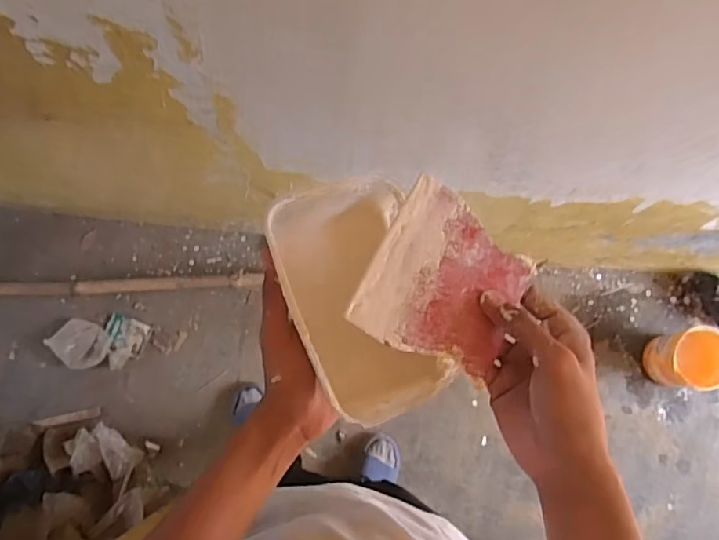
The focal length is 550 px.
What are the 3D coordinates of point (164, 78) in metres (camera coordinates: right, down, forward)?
(-0.274, -0.266, 0.785)

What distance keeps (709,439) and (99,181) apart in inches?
68.53

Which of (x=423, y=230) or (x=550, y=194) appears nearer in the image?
(x=423, y=230)

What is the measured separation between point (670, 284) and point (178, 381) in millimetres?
1391

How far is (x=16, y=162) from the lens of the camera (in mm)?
1258

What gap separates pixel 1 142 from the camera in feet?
3.727

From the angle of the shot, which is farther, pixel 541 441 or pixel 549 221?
pixel 549 221

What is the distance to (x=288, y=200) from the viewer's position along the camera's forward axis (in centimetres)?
40.0

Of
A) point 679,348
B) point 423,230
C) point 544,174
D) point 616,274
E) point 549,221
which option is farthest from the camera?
point 616,274

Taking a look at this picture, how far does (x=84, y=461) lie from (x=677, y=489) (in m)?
1.553

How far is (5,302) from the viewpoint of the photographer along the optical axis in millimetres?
1426

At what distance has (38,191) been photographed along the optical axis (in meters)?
1.382

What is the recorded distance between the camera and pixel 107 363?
1452 mm

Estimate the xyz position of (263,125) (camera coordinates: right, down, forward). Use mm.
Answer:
(-156, -233, 912)

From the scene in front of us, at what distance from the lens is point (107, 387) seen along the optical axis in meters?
1.441

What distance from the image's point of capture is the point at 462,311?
0.368 meters

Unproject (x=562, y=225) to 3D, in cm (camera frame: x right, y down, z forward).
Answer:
(45.3, -9.5, 123.4)

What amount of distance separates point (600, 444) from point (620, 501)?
42mm

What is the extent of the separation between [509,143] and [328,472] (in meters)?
0.945

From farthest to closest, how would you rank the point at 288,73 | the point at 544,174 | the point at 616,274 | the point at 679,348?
the point at 616,274
the point at 679,348
the point at 544,174
the point at 288,73

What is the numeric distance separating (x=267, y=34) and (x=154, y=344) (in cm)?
101.6

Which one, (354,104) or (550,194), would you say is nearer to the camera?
(354,104)

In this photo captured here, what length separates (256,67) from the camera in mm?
758
